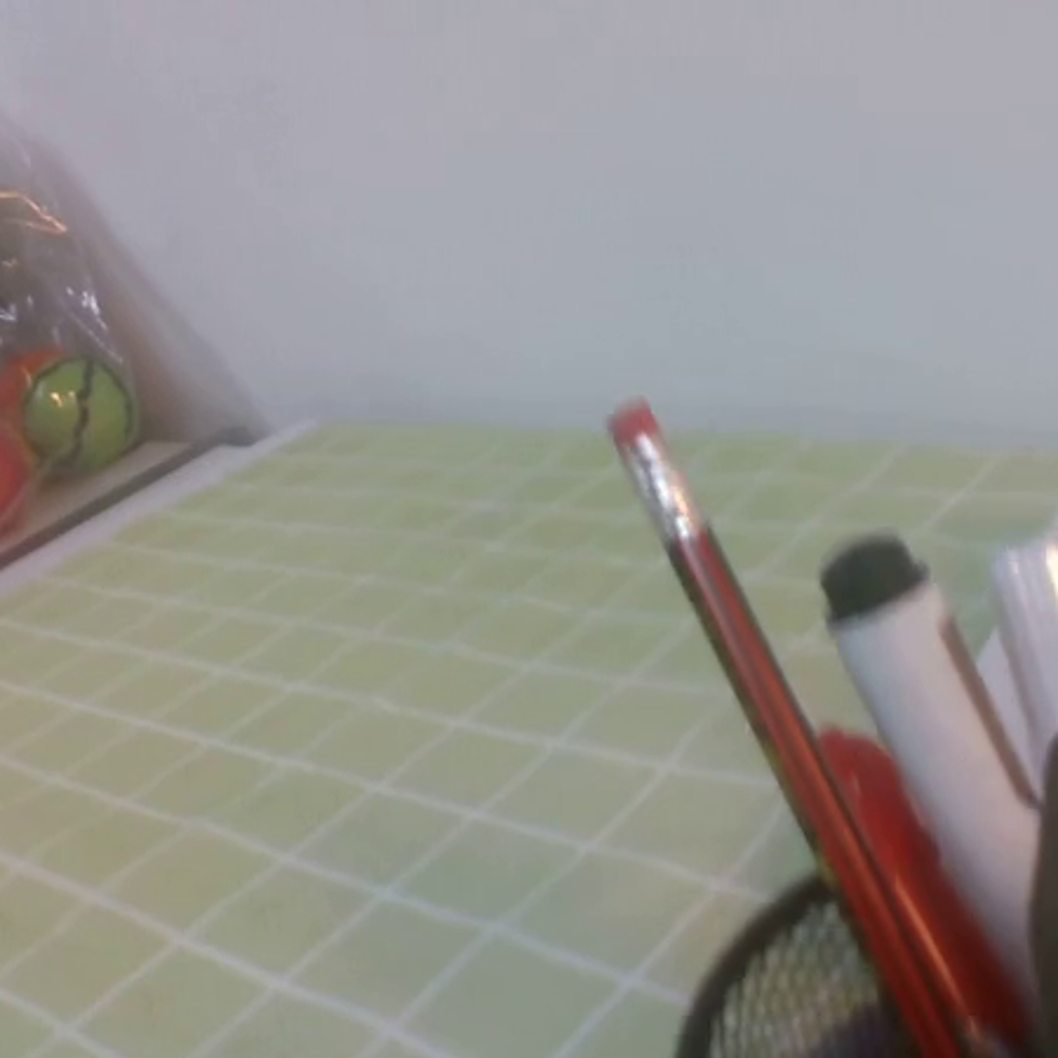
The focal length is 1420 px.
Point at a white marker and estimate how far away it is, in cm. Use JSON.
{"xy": [892, 624], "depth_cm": 19.6}
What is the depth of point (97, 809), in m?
0.504
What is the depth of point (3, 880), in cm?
47.5
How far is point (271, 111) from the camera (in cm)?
78.4
